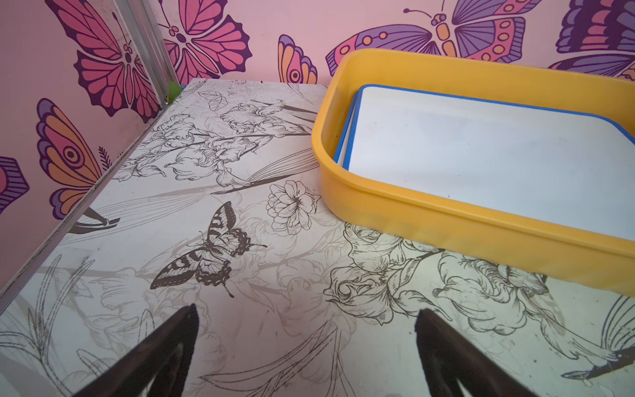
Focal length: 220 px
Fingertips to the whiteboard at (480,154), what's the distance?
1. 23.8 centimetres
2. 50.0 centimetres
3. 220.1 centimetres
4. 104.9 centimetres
1
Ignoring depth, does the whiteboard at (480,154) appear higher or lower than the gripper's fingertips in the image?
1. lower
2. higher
2
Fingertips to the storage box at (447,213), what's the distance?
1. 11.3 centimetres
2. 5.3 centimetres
1
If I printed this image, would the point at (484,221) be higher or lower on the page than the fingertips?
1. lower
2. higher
2
